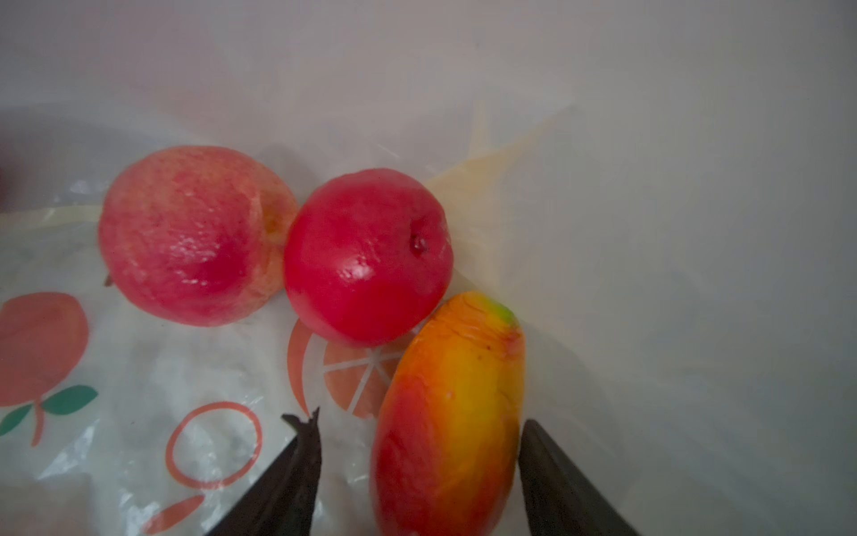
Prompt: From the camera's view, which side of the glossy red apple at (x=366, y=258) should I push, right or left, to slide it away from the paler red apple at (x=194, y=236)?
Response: left

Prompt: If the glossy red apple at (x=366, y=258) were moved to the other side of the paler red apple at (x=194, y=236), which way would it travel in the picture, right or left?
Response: left

